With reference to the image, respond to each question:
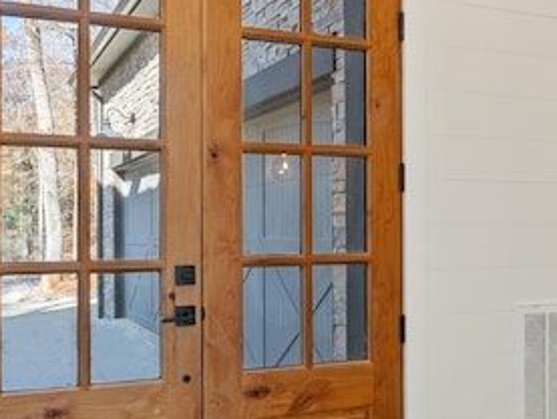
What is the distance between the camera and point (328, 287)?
240 centimetres

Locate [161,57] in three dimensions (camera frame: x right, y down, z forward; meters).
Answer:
(-0.43, -0.54, 2.10)

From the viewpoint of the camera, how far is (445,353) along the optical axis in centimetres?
263

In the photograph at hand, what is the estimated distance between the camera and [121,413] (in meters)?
1.95

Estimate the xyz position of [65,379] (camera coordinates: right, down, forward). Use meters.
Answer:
(-0.72, 0.58, 1.88)

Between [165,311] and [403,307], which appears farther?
[403,307]

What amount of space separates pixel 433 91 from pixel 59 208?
5.28 ft

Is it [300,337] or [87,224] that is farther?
[300,337]

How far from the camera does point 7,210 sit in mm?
1818

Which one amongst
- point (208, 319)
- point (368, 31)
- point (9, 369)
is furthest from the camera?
point (368, 31)

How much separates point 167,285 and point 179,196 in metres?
0.32

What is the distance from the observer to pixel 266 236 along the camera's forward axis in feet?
7.48

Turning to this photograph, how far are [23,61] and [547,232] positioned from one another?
7.76 ft

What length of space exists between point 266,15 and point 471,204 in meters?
1.18

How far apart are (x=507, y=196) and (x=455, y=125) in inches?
16.1

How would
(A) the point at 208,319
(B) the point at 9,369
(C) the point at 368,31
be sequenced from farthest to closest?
(C) the point at 368,31 > (A) the point at 208,319 > (B) the point at 9,369

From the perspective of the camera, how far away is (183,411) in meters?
2.06

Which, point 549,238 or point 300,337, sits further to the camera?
point 549,238

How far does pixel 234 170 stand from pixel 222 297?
47 cm

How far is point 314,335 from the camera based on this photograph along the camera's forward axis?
235 centimetres

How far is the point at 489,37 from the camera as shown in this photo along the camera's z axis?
9.26 feet

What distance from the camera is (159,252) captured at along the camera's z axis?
2.06 meters

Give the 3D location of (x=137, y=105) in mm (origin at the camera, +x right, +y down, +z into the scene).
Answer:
(-504, -364, 2060)
